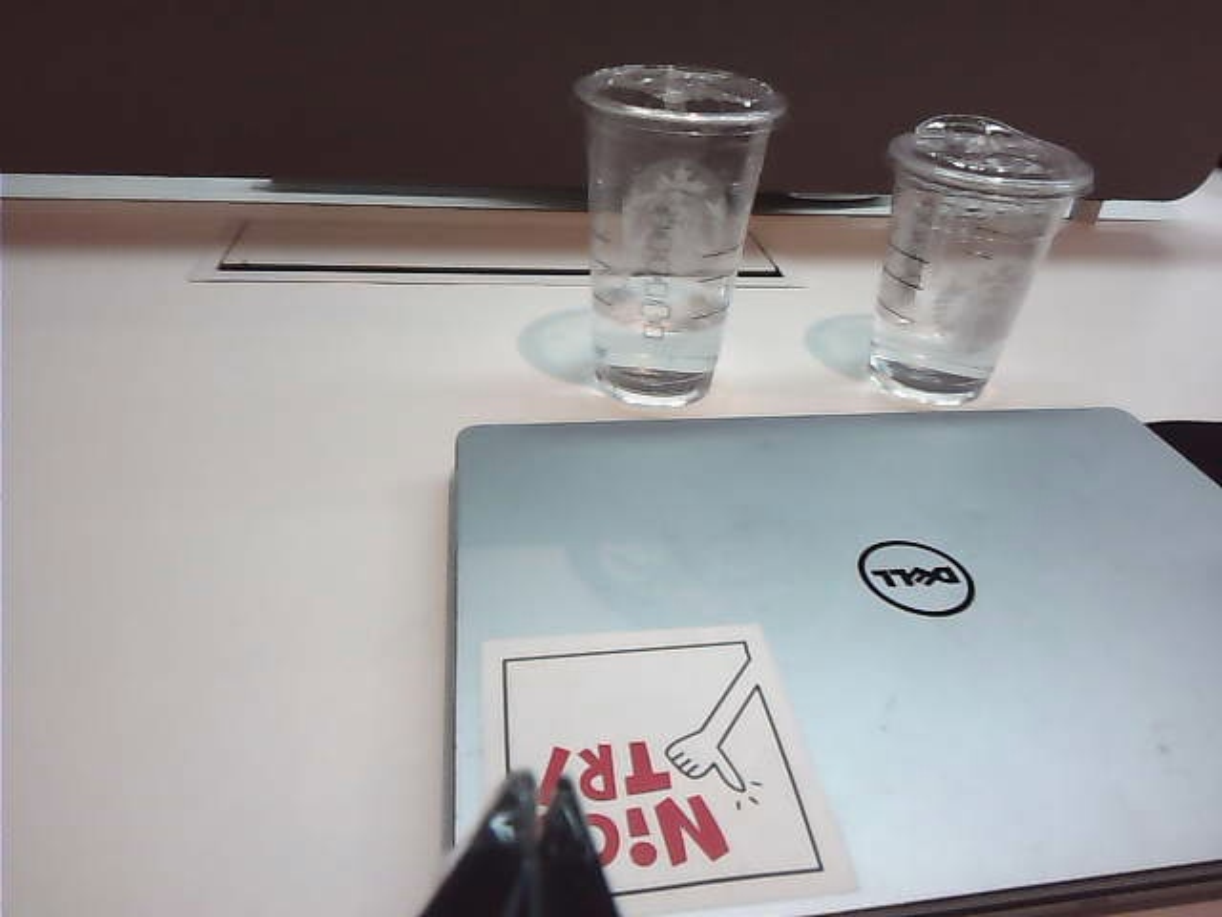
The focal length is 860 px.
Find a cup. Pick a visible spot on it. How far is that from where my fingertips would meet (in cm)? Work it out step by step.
Where the fingertips would meet: at (542, 808), depth ≈ 9.5 cm
Cup: at (676, 134), depth ≈ 36.6 cm
Forward = object depth − fingertip depth = 36.6 − 9.5 = 27.1 cm
Right of the fingertips ≈ 3.0 cm
Down from the fingertips ≈ -17.5 cm
Straight-line distance = √(forward² + right² + down²) = √(27.1² + 3.0² + (-17.5)²) = 32.4 cm
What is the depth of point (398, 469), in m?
0.39
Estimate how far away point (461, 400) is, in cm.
44.4
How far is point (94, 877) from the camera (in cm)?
22.4
